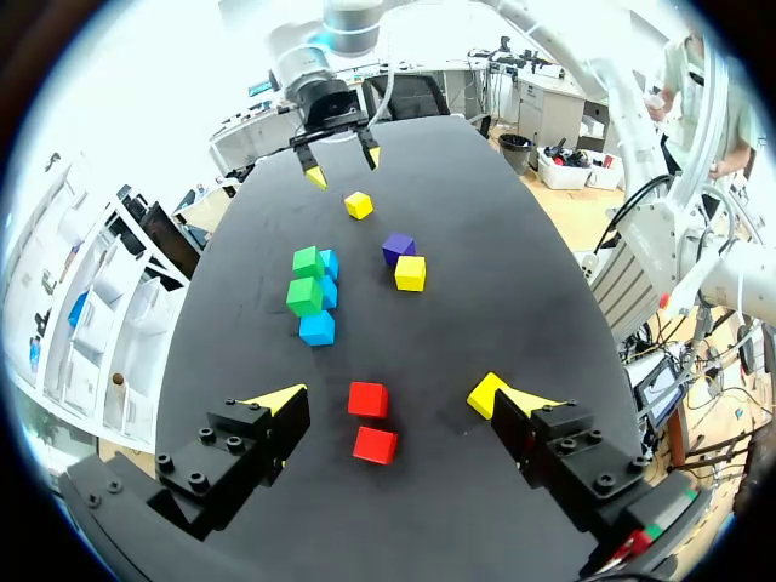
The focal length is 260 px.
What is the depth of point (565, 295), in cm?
27.4
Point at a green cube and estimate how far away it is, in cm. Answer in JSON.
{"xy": [306, 294], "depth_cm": 25.5}
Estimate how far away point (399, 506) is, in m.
0.18
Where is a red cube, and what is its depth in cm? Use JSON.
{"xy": [376, 445], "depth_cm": 19.2}
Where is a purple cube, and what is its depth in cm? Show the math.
Position in the image: (400, 245)
Edge pixels: (383, 255), (412, 239)
Apparent span = sqrt((412 - 383)^2 + (255 - 239)^2) = 33 px
True span ≈ 4.1 cm
Depth = focal length * true span / apparent span = 260 * 4.1 / 33 = 32.3 cm
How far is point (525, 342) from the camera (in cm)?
25.2
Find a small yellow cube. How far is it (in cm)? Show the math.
Position in the image: (410, 267)
Edge pixels: (410, 256), (410, 290)
Apparent span = 290 - 256 = 34 px
True span ≈ 4.0 cm
Depth = focal length * true span / apparent span = 260 * 4.0 / 34 = 30.6 cm
